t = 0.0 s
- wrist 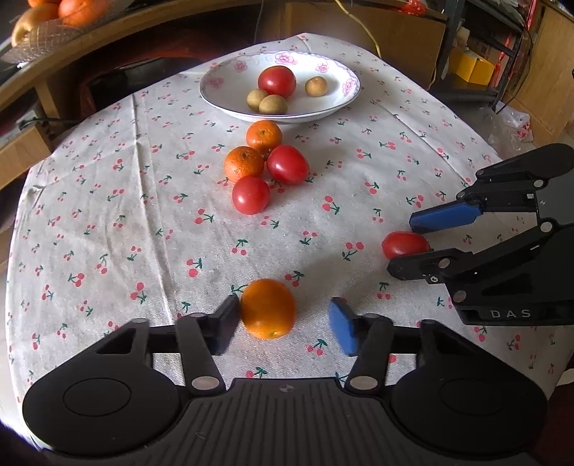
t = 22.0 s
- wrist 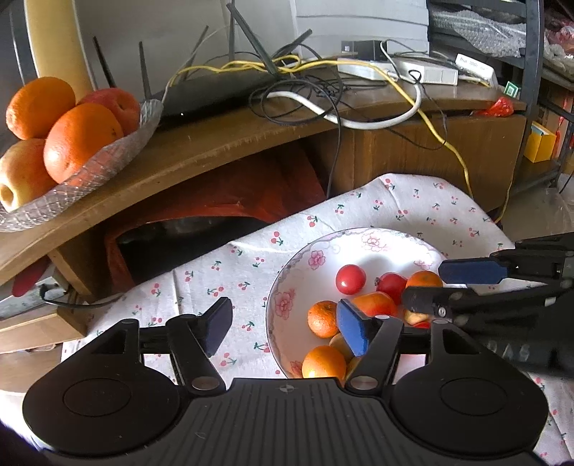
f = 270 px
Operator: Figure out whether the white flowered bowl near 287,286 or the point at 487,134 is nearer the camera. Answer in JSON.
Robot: {"value": "white flowered bowl near 287,286"}
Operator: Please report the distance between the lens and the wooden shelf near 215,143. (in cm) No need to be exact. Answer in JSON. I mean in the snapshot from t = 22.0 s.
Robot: {"value_cm": 24}
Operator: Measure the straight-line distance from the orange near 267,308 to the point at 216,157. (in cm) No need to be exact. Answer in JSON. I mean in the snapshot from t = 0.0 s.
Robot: {"value_cm": 16}
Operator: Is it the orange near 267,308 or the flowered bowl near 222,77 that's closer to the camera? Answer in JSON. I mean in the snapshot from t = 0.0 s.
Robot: {"value": "orange"}
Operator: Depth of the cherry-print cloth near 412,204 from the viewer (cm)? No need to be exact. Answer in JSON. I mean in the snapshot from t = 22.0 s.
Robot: {"value_cm": 31}
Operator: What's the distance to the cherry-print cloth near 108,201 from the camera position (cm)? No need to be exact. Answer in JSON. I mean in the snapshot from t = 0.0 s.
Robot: {"value_cm": 21}
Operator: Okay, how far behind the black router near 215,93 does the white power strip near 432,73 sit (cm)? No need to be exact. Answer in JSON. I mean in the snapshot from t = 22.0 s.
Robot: {"value_cm": 5}
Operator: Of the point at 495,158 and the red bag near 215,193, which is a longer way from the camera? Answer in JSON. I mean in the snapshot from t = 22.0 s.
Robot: {"value": "point at 495,158"}
